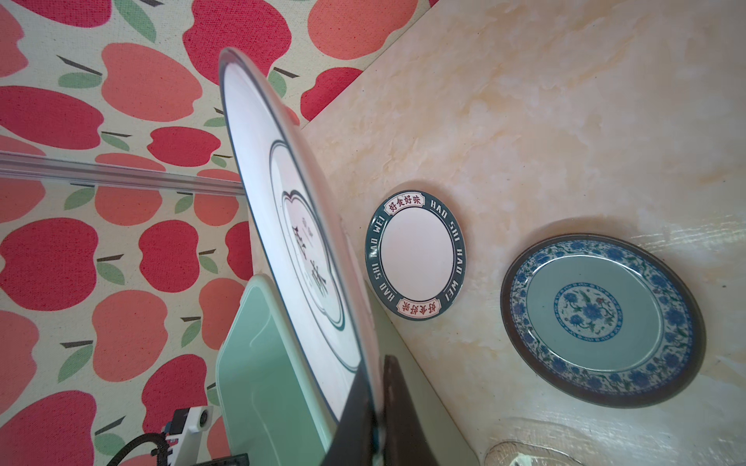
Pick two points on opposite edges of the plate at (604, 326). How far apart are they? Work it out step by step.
Actual span: about 14.8 cm
Edge pixels: (566, 392), (639, 248)
Apparent span = sqrt((639 - 566)^2 + (392 - 248)^2) = 161 px
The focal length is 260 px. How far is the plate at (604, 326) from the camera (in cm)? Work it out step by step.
Depth = focal length * actual span / apparent span = 260 * 14.8 / 161 = 23.9 cm
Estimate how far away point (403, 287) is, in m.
0.417
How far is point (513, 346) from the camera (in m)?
0.310
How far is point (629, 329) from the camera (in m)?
0.242
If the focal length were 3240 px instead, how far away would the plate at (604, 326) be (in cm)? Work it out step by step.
Depth = focal length * actual span / apparent span = 3240 * 14.8 / 161 = 297.8 cm
